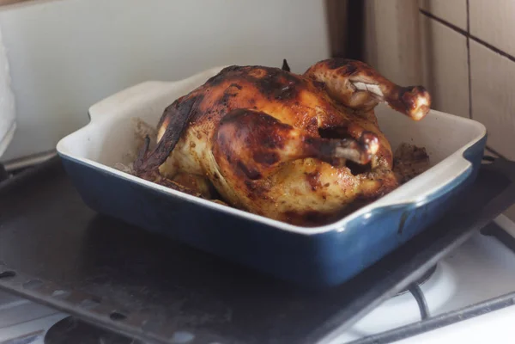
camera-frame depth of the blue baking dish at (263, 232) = 29.9in
